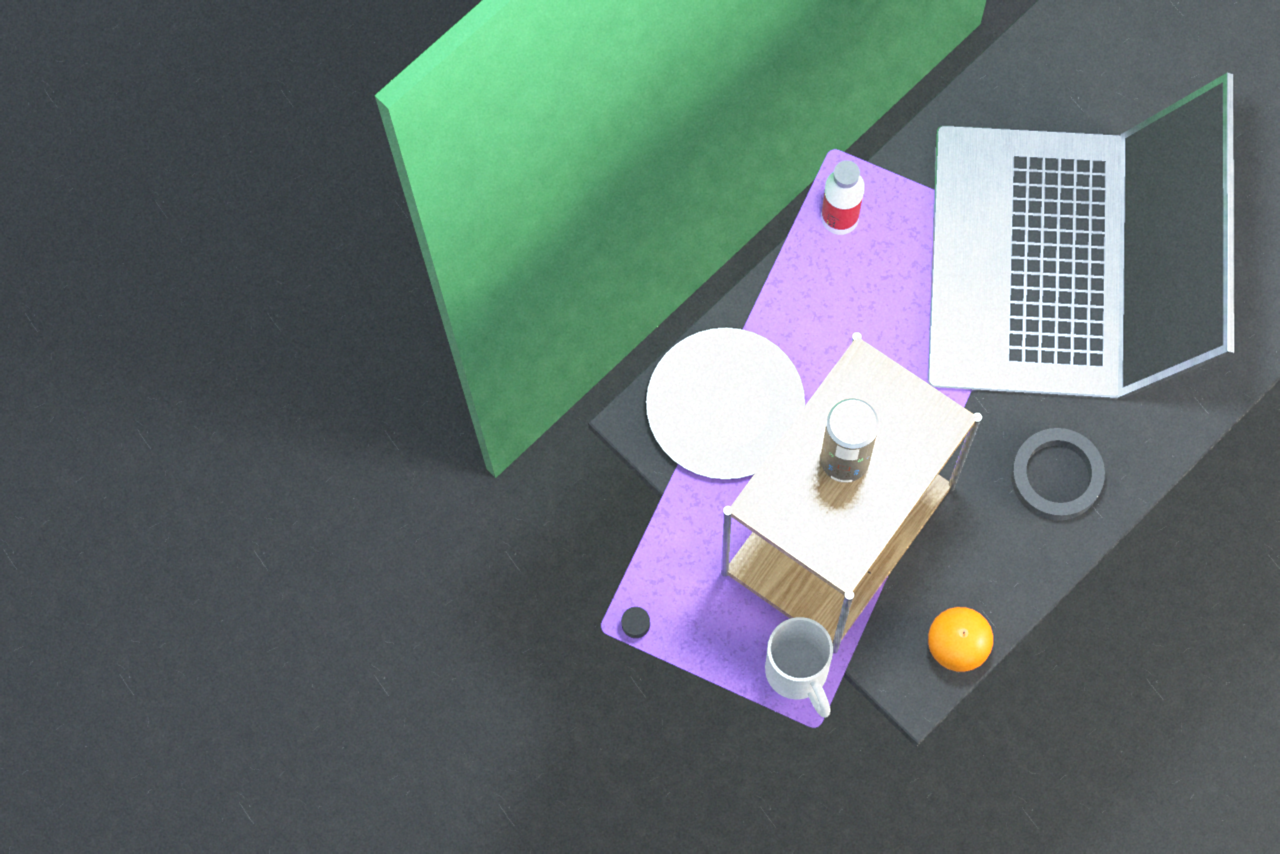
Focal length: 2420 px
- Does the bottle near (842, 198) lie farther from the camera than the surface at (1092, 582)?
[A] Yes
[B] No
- B
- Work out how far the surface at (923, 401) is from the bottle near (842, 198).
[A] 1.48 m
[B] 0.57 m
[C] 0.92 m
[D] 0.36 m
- D
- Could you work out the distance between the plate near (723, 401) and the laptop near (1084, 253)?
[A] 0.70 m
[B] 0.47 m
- B
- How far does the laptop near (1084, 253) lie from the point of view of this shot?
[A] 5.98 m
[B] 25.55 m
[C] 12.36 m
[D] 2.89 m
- D
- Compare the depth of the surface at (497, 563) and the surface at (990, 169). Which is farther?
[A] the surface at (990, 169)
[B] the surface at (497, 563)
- B
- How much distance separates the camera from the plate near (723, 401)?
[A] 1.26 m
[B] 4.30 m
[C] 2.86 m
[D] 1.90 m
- C
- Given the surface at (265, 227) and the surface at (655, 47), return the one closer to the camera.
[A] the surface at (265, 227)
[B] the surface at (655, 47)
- B
